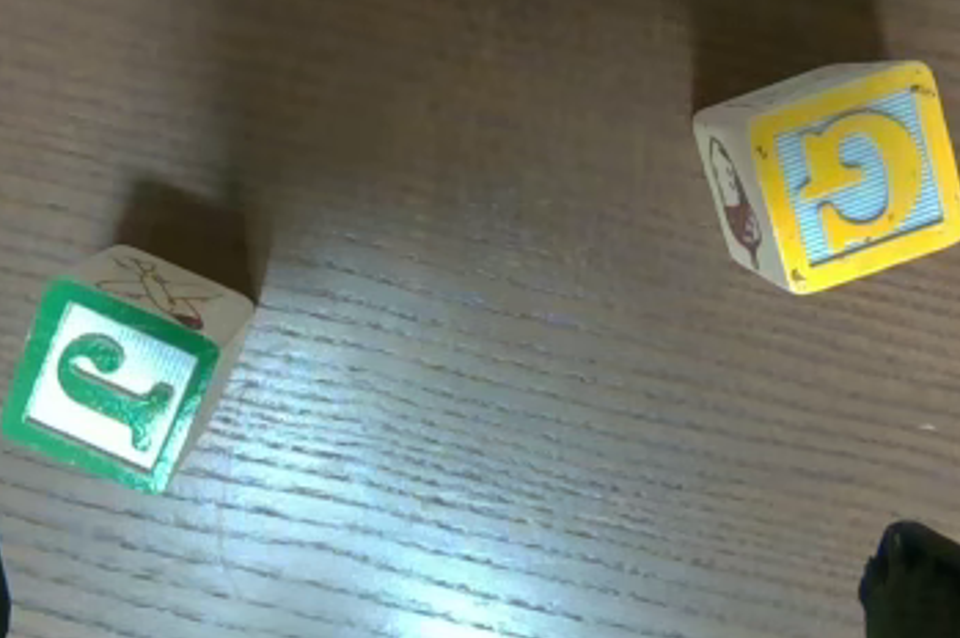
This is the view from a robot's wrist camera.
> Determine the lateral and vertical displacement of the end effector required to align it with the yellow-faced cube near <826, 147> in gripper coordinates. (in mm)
63 mm to the right, then 27 mm up.
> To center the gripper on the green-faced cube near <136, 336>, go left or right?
Left.
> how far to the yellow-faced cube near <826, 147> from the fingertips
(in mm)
92 mm.
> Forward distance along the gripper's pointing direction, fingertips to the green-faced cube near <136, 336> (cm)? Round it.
5 cm.
